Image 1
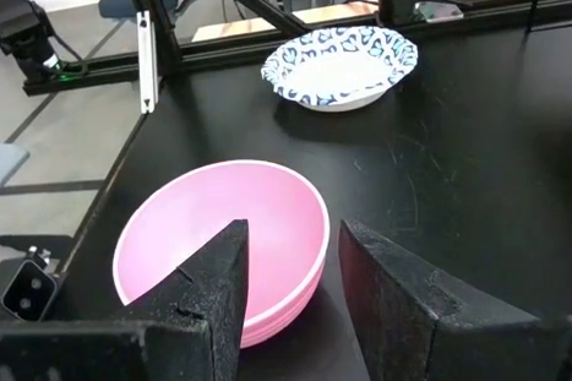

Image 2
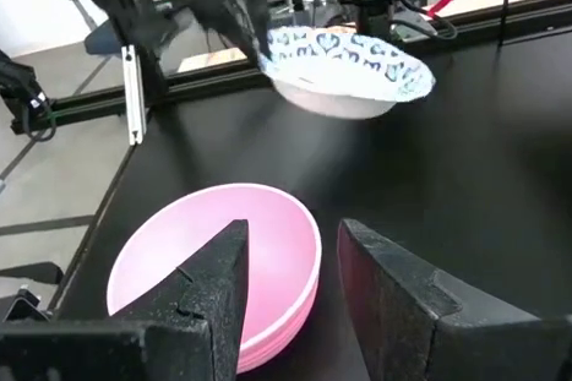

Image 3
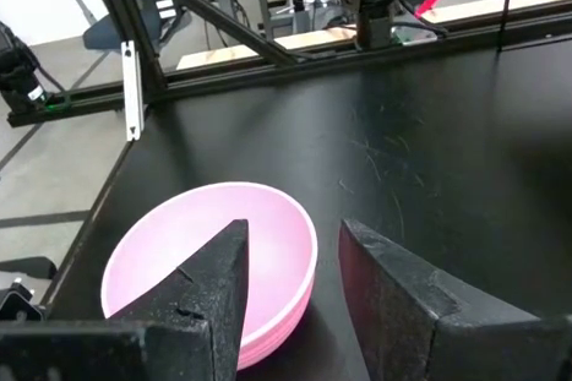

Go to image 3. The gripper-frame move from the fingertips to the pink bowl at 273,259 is 0.4 centimeters left, 12.0 centimeters down and 17.9 centimeters forward.
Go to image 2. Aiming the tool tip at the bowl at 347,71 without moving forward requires 8.0 centimeters right and 0.6 centimeters up.
